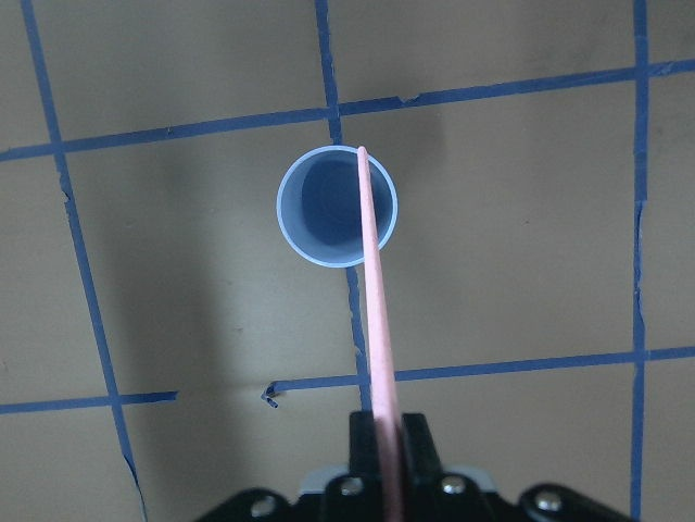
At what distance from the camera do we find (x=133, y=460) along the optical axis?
49.6 centimetres

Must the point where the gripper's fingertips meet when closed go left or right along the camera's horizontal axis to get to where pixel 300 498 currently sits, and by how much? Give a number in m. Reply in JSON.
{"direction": "left", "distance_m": 0.023}

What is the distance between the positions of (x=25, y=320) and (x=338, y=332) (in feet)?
0.97

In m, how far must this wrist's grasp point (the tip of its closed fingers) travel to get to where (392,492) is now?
0.03

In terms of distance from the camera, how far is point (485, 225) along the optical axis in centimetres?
42.6

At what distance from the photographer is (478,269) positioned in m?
0.43

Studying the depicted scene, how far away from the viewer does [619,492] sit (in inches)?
18.60

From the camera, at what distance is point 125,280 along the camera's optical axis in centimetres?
45.5

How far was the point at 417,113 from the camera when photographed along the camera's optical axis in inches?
16.10

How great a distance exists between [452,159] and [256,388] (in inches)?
10.75

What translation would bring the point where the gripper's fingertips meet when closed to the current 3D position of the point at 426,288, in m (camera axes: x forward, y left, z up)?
(0.281, -0.053, 0.033)

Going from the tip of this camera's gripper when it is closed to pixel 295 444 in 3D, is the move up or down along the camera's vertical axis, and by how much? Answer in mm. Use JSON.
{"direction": "down", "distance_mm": 119}

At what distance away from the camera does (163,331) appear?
1.521 ft

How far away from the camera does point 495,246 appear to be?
0.43 m

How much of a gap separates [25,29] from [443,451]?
0.52 meters

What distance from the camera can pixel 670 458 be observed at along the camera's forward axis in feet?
1.52

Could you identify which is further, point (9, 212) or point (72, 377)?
point (72, 377)

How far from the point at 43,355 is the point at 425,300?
1.192ft

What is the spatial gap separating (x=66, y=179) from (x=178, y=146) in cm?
10.6

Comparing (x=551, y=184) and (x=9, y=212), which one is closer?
(x=551, y=184)

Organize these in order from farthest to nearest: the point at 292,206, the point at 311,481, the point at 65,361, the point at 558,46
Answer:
the point at 65,361 > the point at 558,46 > the point at 292,206 > the point at 311,481

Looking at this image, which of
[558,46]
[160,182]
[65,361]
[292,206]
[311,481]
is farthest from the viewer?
[65,361]

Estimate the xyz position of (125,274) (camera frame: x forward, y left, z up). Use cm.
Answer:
(45.4, 20.7, -1.5)

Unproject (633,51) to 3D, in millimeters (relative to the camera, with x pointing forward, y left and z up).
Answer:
(390, -219, 161)

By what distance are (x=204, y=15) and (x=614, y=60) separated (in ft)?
1.07

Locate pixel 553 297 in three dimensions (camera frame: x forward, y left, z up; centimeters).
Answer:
(43.6, -17.3, -3.5)

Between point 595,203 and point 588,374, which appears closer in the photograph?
point 595,203
